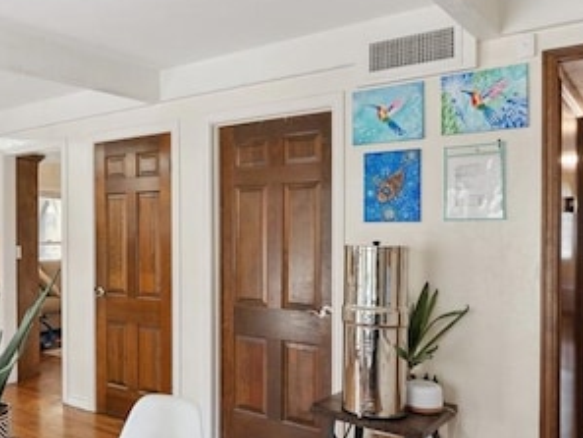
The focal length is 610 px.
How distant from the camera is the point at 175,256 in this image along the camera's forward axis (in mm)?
3915

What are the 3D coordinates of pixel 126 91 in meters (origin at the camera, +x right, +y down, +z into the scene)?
(-1.04, -0.80, 3.70)

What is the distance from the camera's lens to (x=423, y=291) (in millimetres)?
3004

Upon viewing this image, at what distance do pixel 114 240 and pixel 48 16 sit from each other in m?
1.87

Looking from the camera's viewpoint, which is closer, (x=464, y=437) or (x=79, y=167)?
(x=464, y=437)

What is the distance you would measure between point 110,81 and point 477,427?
2.70 metres

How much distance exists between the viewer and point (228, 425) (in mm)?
3813

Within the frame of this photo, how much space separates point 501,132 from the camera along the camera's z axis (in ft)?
9.70

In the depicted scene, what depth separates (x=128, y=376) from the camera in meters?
4.20

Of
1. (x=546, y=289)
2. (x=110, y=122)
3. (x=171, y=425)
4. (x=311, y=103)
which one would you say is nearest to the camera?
(x=171, y=425)

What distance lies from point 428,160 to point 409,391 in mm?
1090

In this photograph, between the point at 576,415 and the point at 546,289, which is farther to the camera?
the point at 576,415

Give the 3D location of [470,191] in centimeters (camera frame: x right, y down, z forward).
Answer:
(79, -12, 301)

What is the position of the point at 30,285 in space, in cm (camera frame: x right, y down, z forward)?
(-244, 62, 533)

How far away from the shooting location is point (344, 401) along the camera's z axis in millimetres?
2874

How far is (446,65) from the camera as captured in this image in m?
3.03

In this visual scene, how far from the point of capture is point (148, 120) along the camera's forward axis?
4.06 m

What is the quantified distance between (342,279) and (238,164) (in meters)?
0.98

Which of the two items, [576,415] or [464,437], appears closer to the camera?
[464,437]

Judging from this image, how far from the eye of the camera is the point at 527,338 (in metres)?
2.92

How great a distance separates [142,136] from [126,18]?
4.19ft

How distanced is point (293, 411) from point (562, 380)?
1.36 m

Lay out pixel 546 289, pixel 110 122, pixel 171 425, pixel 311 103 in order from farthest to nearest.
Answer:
1. pixel 110 122
2. pixel 311 103
3. pixel 546 289
4. pixel 171 425
